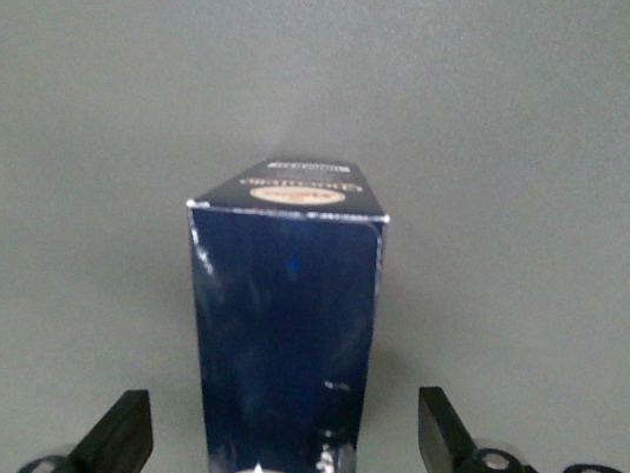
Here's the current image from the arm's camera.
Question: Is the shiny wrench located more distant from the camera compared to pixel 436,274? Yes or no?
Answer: not in frame

Question: Point to the box, then give the depth in centimeters.
Answer: 287,306, 10.7 centimetres

Question: is the camera less than 8.8 centimetres away from pixel 283,51
Yes or no?
Answer: no

